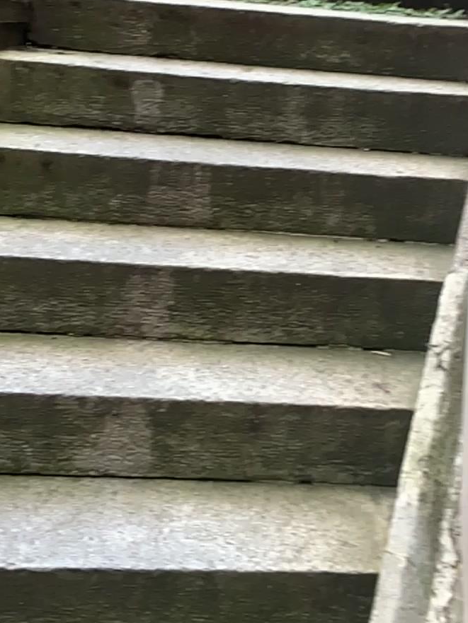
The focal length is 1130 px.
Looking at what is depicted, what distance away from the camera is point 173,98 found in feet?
10.4

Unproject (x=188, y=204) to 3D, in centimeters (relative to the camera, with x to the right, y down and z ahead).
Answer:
(-11, -27, 284)

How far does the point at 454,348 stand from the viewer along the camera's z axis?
2.03 meters

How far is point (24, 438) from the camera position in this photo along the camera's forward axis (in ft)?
7.55

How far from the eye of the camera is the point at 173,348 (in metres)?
2.52

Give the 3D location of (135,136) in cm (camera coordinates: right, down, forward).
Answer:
(-26, -47, 301)

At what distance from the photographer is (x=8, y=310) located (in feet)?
8.47

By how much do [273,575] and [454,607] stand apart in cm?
40

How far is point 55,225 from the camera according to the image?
2.72 meters

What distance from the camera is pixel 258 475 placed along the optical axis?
2337 millimetres

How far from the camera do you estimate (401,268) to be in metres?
2.65

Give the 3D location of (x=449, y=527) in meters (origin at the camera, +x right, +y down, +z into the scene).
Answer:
(0.36, 0.36, 1.92)

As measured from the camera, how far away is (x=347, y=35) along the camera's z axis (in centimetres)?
347
